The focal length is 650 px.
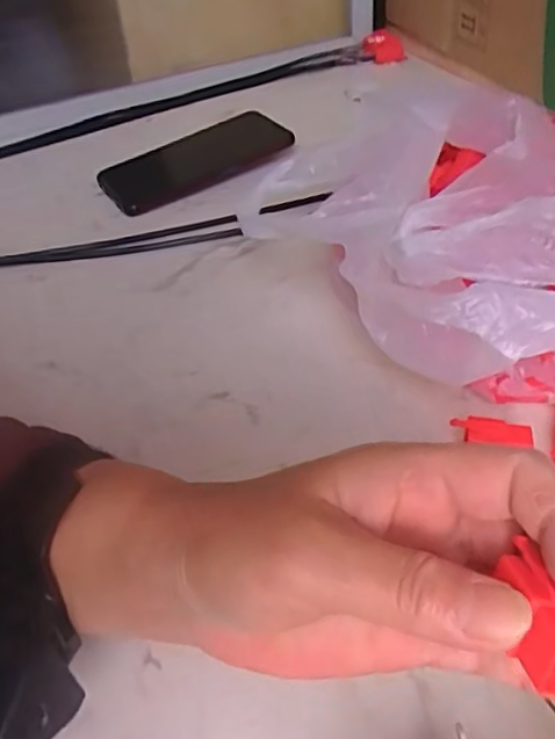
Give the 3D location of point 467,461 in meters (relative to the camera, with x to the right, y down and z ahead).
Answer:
(0.057, 0.027, 0.197)

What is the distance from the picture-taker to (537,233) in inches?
10.94

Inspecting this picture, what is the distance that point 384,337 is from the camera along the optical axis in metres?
0.334

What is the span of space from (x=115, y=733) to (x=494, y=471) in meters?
0.168

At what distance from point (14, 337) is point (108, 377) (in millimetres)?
82

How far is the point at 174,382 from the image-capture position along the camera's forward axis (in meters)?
0.378

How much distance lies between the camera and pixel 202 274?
0.449 meters

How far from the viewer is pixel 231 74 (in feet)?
2.247

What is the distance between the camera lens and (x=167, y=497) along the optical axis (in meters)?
0.224

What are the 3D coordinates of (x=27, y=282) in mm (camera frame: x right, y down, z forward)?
(-179, -63, 465)

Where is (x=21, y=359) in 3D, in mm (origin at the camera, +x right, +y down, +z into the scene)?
(-157, -7, 403)

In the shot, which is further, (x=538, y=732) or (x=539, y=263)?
(x=539, y=263)

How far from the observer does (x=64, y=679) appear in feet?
0.727

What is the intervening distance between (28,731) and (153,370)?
0.206 metres

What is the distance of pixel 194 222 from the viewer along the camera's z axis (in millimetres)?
494

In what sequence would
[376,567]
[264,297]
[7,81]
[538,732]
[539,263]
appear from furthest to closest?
[7,81] > [264,297] > [539,263] > [538,732] > [376,567]

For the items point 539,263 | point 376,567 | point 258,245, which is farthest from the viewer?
point 258,245

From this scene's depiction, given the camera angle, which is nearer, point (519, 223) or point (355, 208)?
point (519, 223)

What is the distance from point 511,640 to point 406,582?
2.8 centimetres

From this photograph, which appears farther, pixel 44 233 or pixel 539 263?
pixel 44 233

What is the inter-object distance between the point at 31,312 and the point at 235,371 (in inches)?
6.28

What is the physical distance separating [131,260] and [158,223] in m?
0.045

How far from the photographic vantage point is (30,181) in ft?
1.900
